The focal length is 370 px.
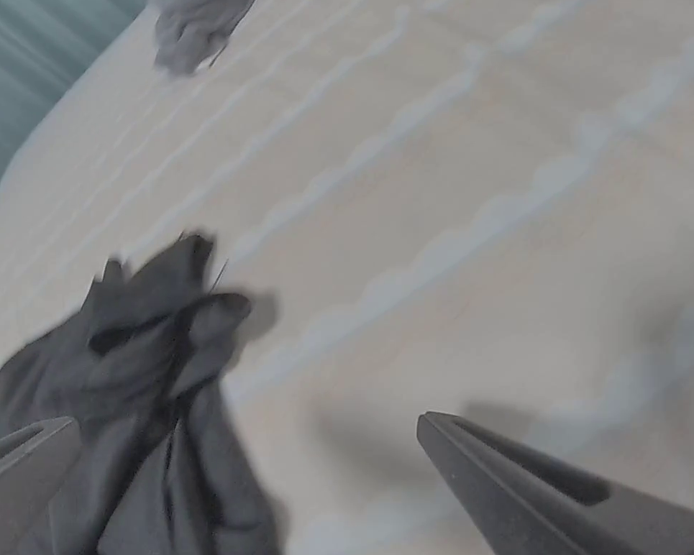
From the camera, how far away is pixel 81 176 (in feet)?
1.375

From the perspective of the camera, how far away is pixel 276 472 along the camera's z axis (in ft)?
0.469

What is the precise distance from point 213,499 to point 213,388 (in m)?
0.054

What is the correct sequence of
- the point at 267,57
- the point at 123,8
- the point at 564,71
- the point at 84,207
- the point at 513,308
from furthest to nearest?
1. the point at 123,8
2. the point at 84,207
3. the point at 267,57
4. the point at 564,71
5. the point at 513,308

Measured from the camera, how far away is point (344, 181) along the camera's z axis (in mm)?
194

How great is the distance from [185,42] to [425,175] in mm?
329

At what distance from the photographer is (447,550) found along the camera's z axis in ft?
0.360

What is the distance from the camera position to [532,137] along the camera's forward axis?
154mm

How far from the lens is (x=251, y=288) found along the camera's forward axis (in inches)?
7.58

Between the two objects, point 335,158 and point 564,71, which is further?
point 335,158

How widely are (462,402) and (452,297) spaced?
3.8cm

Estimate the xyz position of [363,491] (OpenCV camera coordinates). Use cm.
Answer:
(0.9, 7.6, 12.7)

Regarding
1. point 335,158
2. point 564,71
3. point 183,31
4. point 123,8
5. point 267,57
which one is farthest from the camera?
point 123,8

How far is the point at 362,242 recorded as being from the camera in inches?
6.83

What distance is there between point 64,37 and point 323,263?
173.4 cm

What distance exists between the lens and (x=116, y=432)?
160 millimetres

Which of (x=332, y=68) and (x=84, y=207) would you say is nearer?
(x=332, y=68)

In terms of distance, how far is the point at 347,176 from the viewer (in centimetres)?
19.5

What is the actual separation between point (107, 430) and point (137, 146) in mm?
321

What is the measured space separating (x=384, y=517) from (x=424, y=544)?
1.6 cm

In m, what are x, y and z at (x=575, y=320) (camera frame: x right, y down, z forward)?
(0.077, 0.015, 0.121)

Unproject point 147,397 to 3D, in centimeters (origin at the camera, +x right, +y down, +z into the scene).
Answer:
(-9.7, 6.3, 16.7)

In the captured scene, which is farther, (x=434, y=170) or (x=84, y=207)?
(x=84, y=207)
